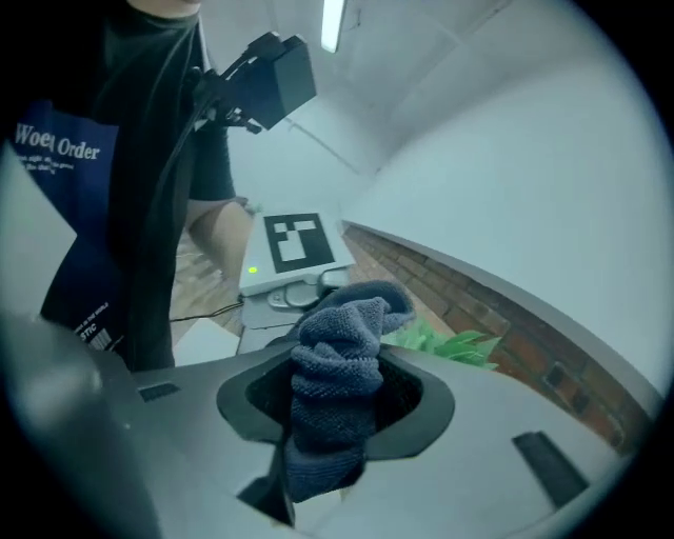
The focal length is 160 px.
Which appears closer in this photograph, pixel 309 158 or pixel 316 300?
pixel 316 300

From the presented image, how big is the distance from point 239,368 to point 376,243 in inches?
47.30

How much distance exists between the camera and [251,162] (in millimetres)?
2041

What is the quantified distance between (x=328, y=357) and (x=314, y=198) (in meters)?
2.506

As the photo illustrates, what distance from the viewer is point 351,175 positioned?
2204mm

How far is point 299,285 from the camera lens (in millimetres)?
132

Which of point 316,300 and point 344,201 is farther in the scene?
point 344,201

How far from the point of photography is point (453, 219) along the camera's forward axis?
0.433 meters

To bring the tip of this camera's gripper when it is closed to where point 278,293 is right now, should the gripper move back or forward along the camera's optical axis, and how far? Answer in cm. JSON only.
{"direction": "forward", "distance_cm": 2.2}

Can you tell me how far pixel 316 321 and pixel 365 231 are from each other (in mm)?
1563

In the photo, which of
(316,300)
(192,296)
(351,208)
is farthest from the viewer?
(351,208)

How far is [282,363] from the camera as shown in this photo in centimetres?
7.4

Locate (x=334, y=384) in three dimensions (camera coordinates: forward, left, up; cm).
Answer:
(7.1, 0.0, -6.0)

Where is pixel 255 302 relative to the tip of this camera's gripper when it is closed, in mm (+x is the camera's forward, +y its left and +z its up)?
(21, 62, 23)

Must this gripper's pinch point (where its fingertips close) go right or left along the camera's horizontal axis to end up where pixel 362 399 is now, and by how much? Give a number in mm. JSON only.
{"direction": "right", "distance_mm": 22}

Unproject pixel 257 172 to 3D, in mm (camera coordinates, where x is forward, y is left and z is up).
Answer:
(2100, 1194, 1482)

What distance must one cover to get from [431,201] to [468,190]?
0.577 ft

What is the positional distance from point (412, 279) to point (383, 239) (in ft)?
1.764

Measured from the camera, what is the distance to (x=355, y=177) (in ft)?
7.266

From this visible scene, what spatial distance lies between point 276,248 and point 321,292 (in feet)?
0.168

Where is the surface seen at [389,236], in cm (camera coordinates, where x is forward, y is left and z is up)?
(85.2, -30.3, 17.7)

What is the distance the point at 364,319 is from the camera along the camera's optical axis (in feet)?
0.275

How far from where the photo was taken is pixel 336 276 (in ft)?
0.427

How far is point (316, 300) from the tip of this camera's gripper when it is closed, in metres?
0.038

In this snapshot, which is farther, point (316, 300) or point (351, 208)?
point (351, 208)

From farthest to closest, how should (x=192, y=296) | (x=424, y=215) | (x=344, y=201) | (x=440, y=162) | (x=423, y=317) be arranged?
(x=344, y=201), (x=192, y=296), (x=440, y=162), (x=424, y=215), (x=423, y=317)

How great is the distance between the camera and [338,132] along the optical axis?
195.8 centimetres
